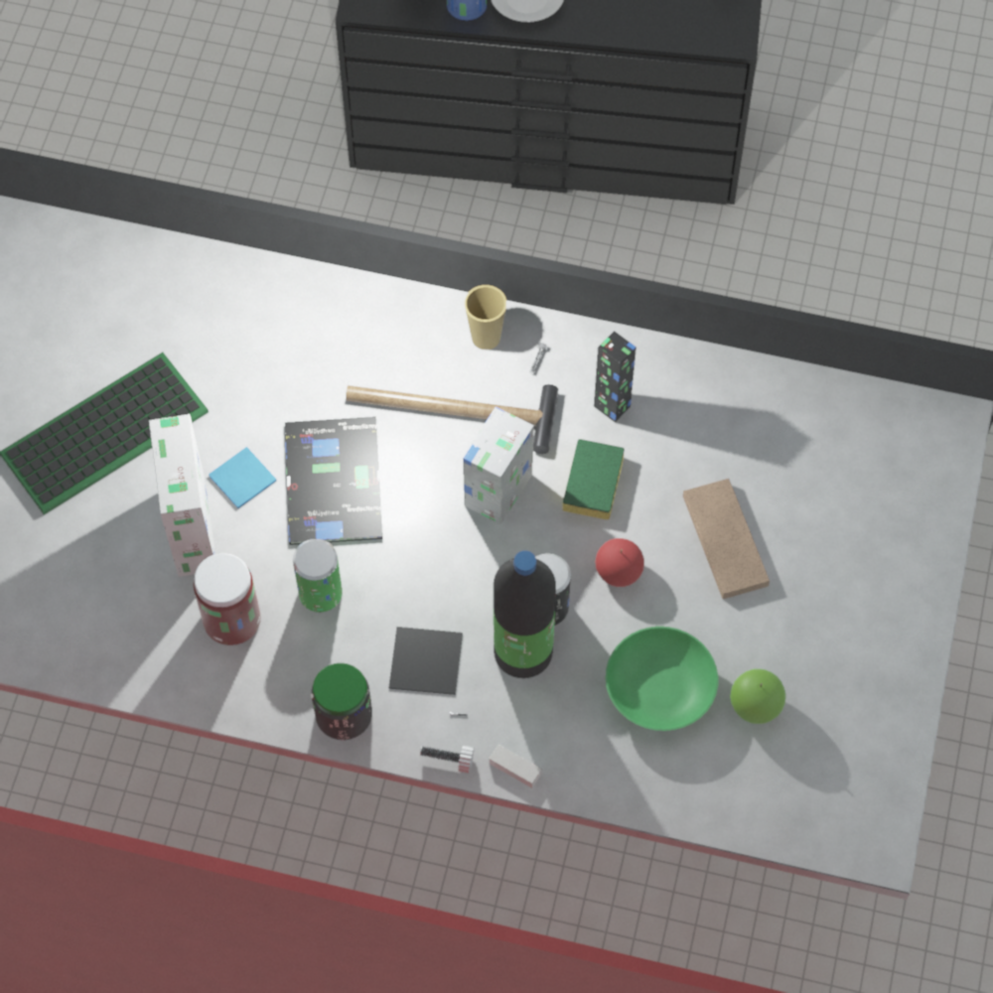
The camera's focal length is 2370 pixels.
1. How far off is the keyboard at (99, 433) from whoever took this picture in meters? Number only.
3.65
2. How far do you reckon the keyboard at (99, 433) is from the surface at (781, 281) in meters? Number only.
1.73
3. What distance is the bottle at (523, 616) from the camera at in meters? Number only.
3.28
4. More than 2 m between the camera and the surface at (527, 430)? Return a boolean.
true
